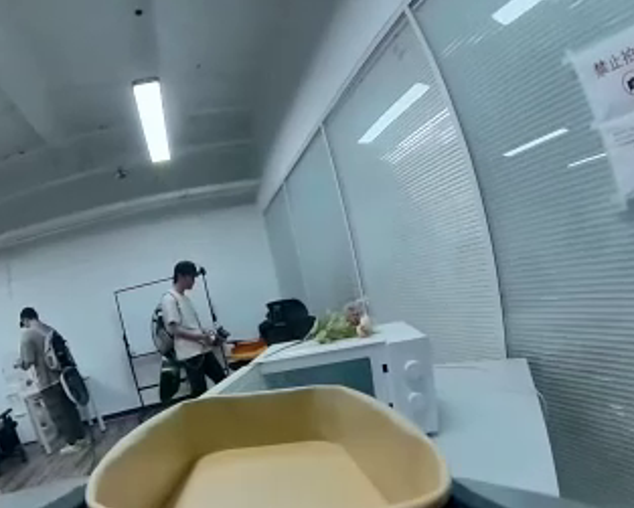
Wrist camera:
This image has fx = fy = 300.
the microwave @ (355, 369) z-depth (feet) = 2.7
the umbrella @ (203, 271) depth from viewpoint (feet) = Not in this picture
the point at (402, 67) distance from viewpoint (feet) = 5.7
